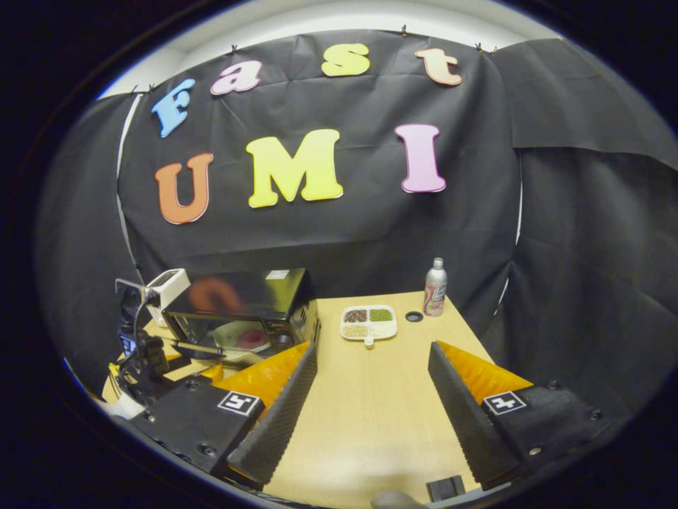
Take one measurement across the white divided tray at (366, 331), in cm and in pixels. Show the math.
True size ≈ 15.9 cm
Edges: (339, 327), (396, 325)
Size in the image = √((396 - 339)² + (327 - 325)²) = 57 px
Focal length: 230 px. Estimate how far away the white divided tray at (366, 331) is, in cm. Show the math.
Depth = focal length · true size / size in the image = 230 · 15.9 / 57 = 64.2 cm
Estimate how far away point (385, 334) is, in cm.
57.3
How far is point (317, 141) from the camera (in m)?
0.647
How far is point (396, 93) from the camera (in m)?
0.597
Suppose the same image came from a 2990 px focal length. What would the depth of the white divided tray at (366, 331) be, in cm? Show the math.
Depth = focal length · true size / size in the image = 2990 · 15.9 / 57 = 834.1 cm
